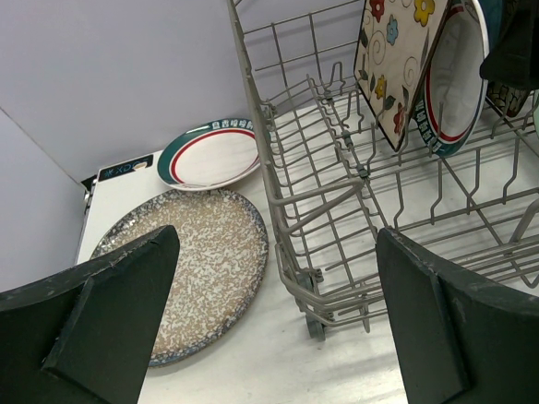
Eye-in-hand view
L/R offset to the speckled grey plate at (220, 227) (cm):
left: 9.6
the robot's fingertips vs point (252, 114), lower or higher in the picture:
lower
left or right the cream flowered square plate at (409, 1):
right
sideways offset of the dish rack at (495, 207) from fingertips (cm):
right: 26.3
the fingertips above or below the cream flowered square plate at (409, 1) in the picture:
below
